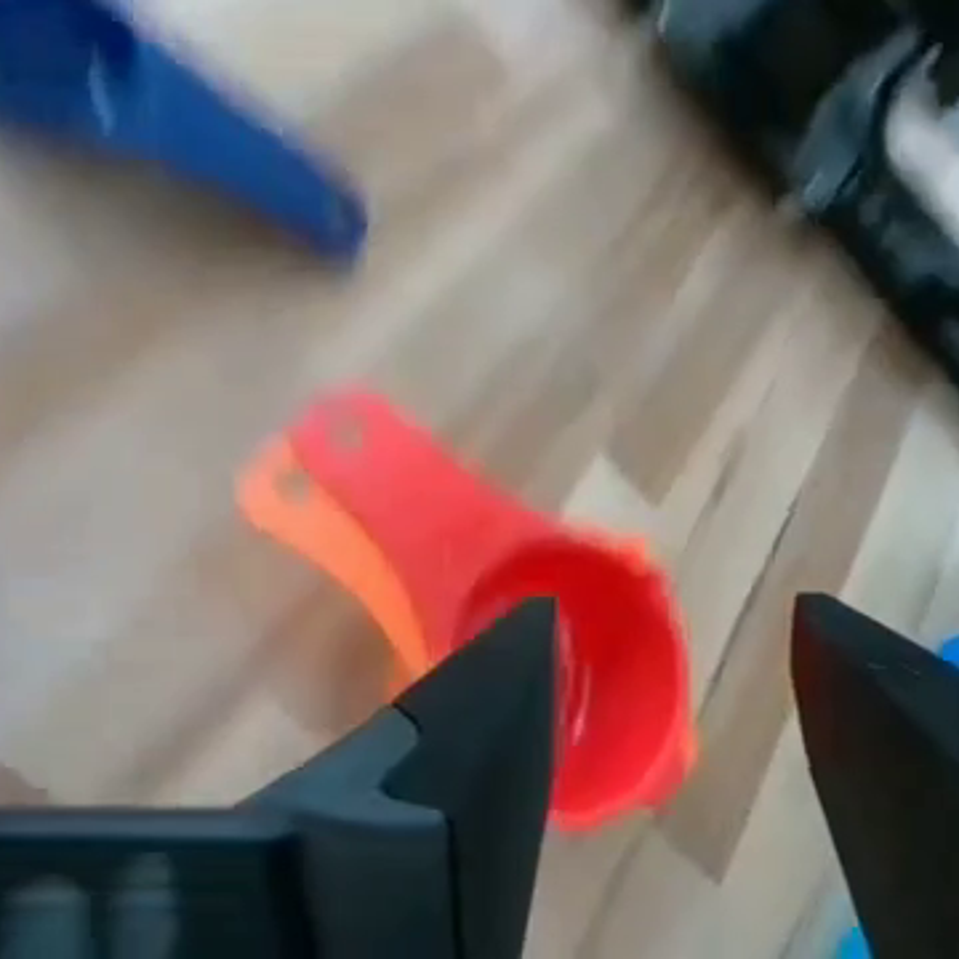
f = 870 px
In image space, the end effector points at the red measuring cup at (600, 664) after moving down.
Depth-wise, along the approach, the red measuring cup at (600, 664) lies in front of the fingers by 14.1cm.
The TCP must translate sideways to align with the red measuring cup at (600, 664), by 1.3cm to the left.
